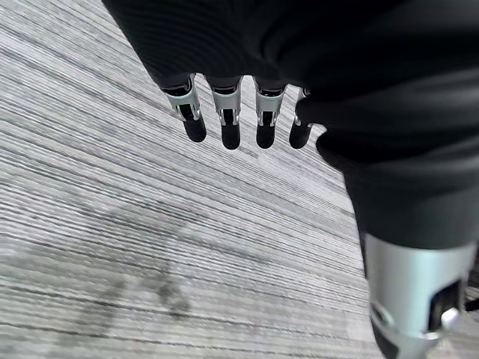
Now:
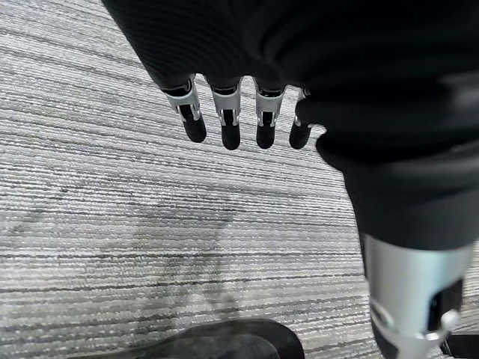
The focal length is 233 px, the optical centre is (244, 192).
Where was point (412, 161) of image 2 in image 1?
on the gripper
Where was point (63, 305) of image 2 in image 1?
out of view
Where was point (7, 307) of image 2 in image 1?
out of view
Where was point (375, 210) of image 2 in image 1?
on the gripper
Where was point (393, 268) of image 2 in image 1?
on the gripper
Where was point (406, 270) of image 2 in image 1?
on the gripper
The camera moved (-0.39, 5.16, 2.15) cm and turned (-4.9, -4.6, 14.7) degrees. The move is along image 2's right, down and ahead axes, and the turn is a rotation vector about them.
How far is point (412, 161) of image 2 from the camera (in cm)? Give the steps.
Match in image 1: it moves with the camera, so can't triangulate
Depth by eye ≈ 5.1 cm
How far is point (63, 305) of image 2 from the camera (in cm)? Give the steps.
Match in image 1: out of view, so can't triangulate
Depth by eye ≈ 18.2 cm
